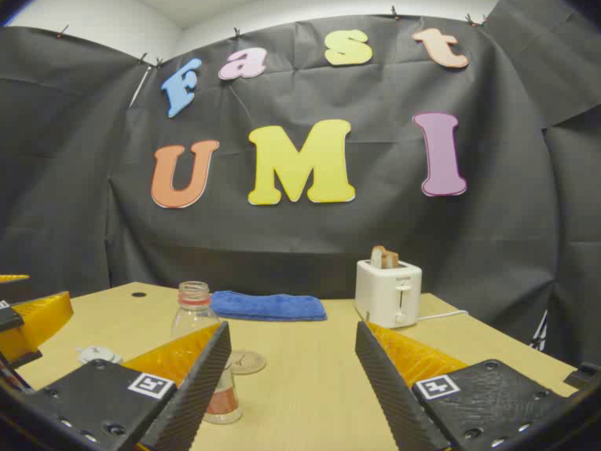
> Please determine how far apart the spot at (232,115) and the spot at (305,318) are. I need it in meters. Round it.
0.90 m.
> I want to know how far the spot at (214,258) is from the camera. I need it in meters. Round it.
0.87 m.
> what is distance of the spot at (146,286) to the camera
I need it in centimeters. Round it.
85 cm.
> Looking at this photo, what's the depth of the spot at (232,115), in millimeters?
927 mm.
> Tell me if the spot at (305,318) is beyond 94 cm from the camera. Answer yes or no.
No.
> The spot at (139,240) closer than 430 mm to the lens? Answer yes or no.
No.
